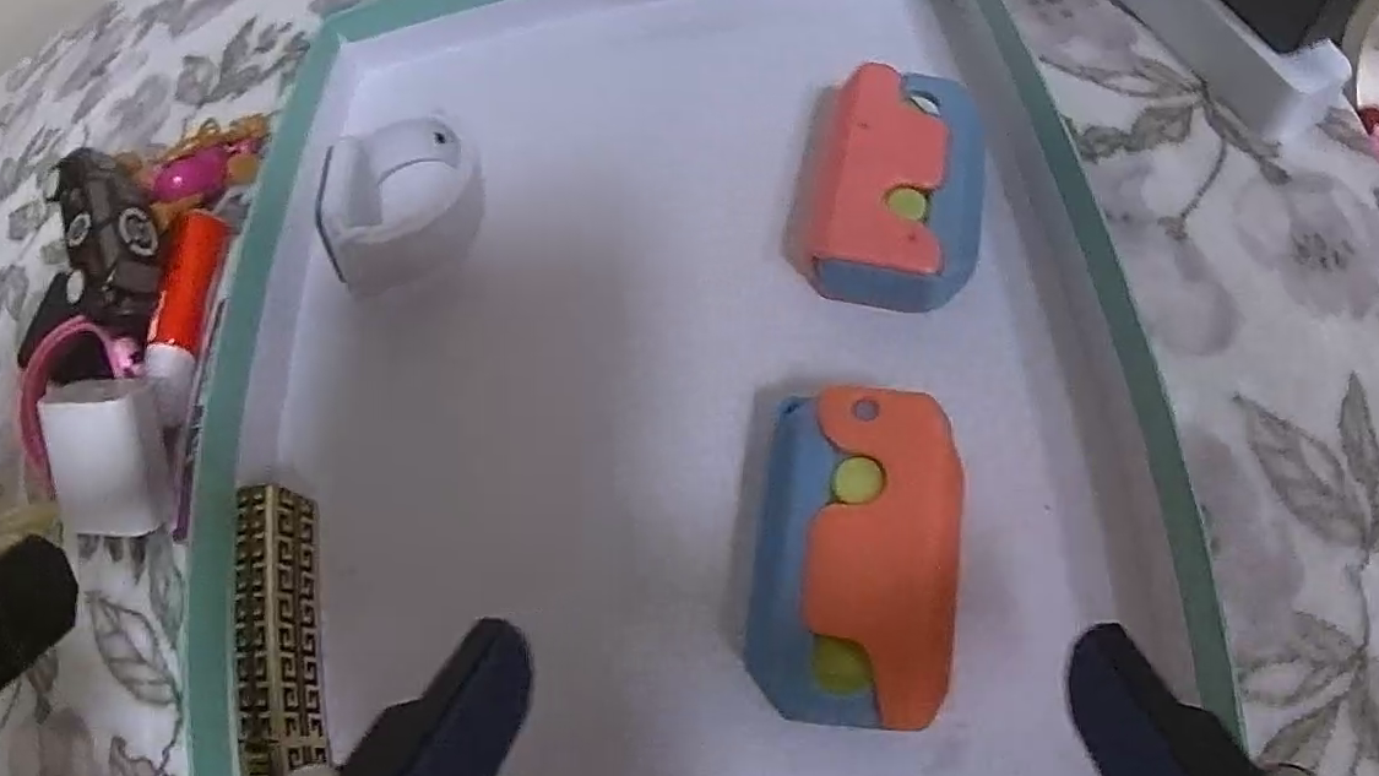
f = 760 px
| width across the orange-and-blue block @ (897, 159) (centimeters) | 4.4 |
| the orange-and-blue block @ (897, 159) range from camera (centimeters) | 18.3 |
